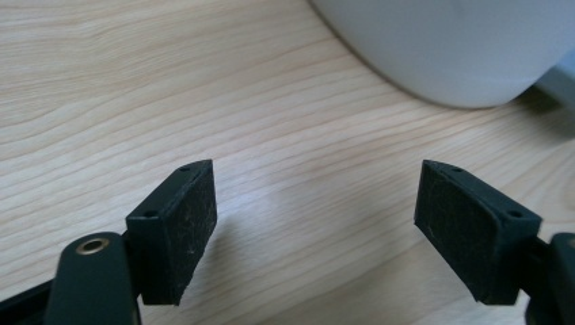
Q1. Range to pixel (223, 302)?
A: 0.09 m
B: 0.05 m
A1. A

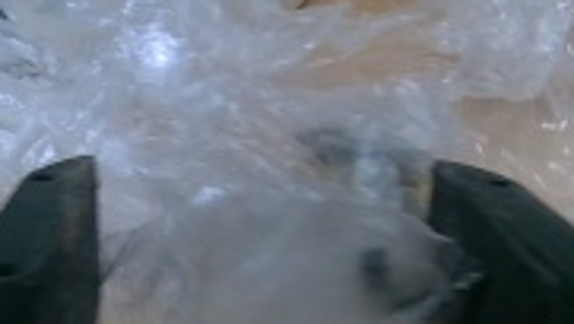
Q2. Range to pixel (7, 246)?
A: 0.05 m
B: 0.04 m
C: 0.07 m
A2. C

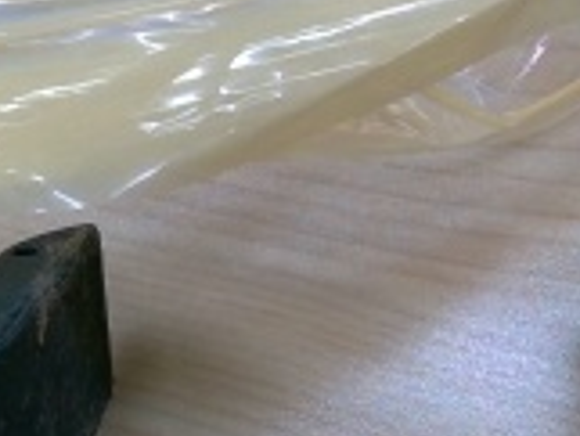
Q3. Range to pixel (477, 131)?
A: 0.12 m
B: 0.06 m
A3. A

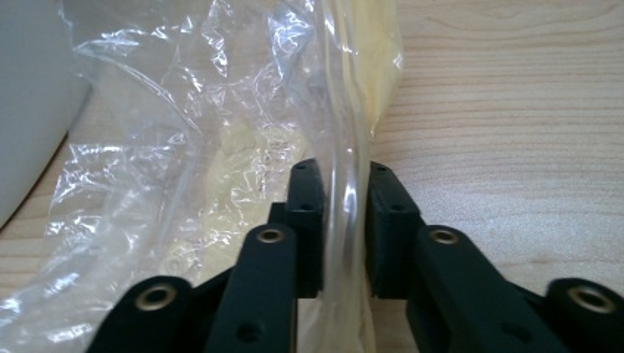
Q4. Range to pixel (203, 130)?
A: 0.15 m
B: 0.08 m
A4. A

